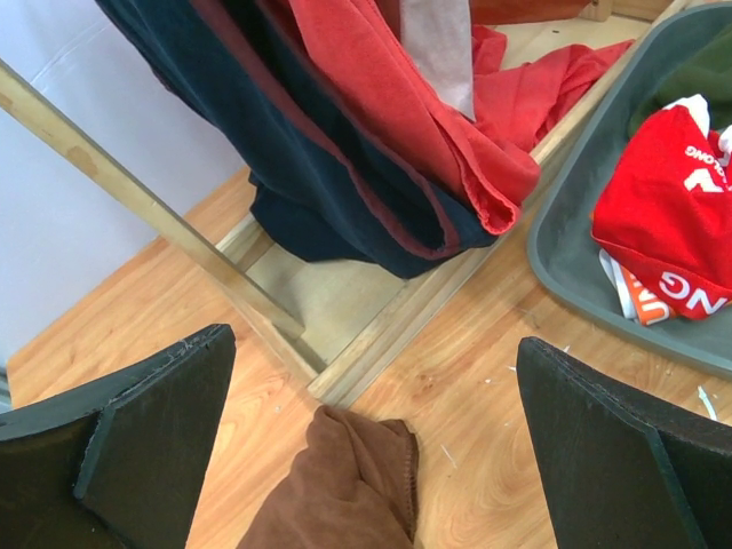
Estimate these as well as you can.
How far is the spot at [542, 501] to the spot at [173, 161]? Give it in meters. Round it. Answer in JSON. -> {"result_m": 0.58}
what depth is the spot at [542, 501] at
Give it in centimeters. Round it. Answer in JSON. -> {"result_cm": 36}
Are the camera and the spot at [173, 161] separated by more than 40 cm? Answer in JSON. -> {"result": true}
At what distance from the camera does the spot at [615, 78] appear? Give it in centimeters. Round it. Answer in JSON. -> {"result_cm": 47}
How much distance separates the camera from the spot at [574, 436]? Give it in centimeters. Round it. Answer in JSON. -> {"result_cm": 10}
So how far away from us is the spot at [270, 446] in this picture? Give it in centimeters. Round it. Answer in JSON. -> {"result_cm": 47}
